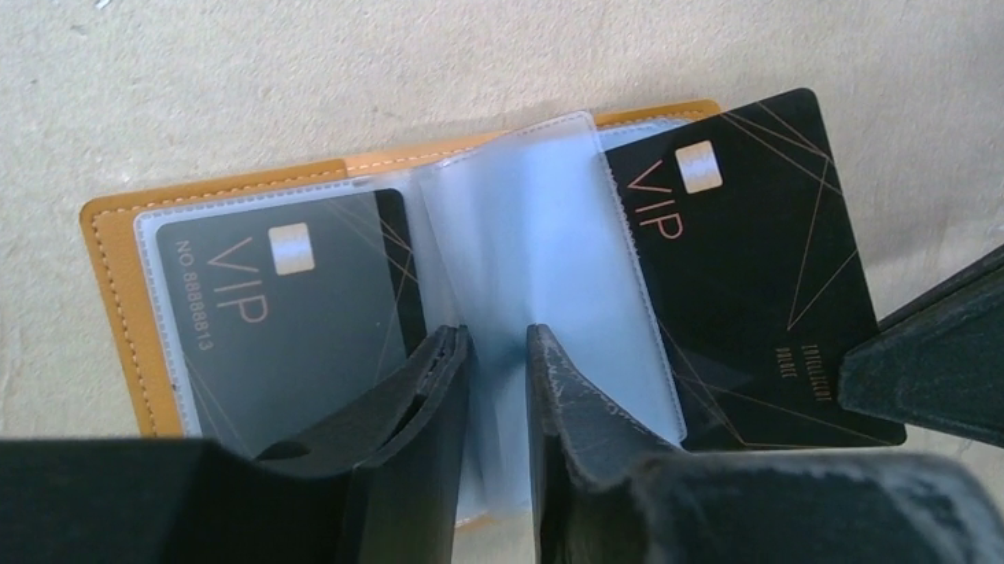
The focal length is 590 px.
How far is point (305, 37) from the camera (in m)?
0.14
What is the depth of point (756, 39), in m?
0.17
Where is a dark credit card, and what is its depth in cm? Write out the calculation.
Location: (728, 183)
Edges: (657, 318), (861, 263)
Size in pixels = sqrt((861 - 657)**2 + (318 - 263)**2) = 211 px
True size ~ 4.8 cm
Distance from the camera = focal length * true size / size in pixels = 590 * 4.8 / 211 = 13.4 cm
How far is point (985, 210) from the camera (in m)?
0.19
